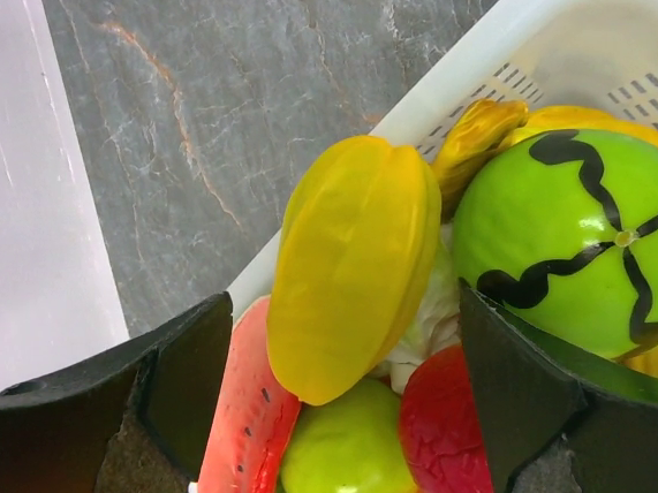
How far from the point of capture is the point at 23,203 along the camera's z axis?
0.365 meters

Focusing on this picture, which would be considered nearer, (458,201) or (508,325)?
(508,325)

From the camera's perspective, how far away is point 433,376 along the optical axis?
0.166m

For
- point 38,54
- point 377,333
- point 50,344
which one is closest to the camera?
point 377,333

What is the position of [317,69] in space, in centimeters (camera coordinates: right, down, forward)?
(-0.7, -10.8, 27.7)

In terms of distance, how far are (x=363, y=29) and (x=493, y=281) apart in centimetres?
18.2

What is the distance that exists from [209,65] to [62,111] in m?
0.158

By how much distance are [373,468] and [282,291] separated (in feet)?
0.326

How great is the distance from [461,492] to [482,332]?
63 millimetres

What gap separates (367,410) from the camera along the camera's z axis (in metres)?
0.203

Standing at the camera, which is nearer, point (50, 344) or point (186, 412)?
point (186, 412)

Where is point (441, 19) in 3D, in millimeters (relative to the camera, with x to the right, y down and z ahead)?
(60, -122, 237)

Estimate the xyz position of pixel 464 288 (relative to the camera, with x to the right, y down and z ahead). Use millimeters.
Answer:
(43, 13, 142)

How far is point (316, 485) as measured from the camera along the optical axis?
0.641ft

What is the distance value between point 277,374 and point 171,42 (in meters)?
0.261

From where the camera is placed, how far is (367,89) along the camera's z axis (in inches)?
10.53

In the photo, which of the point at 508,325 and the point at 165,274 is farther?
the point at 165,274

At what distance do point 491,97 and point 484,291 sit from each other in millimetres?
73

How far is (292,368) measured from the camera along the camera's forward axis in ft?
0.501

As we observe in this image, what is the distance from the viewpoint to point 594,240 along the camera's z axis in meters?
0.119

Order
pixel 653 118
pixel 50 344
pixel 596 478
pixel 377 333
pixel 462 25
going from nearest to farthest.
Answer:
pixel 596 478 → pixel 377 333 → pixel 653 118 → pixel 462 25 → pixel 50 344

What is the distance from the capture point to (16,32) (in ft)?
1.160

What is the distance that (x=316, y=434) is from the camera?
0.657 ft
